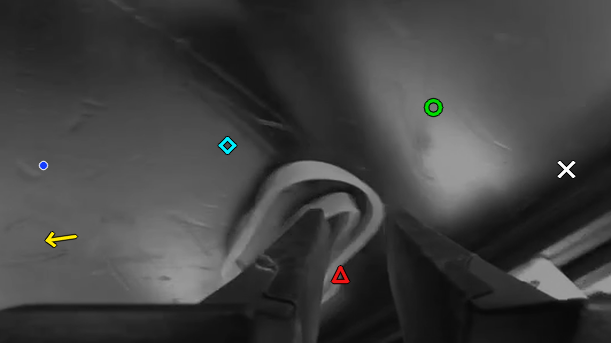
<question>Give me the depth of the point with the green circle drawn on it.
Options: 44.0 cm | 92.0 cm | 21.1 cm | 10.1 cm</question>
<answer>10.1 cm</answer>
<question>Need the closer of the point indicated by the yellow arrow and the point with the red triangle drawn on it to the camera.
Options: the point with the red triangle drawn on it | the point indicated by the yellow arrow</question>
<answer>the point indicated by the yellow arrow</answer>
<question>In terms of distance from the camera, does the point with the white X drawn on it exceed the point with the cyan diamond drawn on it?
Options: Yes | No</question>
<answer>Yes</answer>
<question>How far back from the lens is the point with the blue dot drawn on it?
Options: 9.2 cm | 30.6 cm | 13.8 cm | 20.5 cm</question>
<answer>9.2 cm</answer>
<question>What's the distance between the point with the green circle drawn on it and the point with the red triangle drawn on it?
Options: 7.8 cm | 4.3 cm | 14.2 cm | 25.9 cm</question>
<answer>7.8 cm</answer>
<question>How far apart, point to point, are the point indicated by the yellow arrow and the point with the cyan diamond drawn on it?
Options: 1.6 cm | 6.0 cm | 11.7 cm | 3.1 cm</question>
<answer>6.0 cm</answer>
